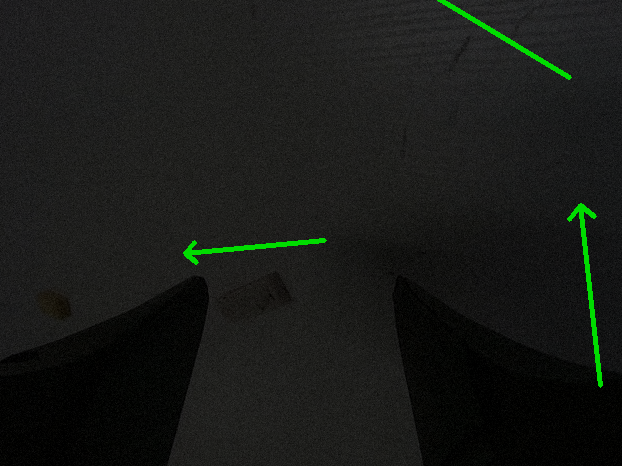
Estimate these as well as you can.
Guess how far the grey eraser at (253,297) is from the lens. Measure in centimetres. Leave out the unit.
25.6
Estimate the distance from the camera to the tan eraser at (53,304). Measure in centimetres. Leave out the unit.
39.5
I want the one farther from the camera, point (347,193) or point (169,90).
point (169,90)
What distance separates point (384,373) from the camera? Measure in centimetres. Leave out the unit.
24.0
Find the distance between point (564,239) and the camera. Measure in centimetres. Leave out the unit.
16.9
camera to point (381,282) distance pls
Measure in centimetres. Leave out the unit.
22.0
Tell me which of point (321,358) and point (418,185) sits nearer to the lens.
point (418,185)
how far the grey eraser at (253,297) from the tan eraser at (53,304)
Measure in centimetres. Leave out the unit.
26.0
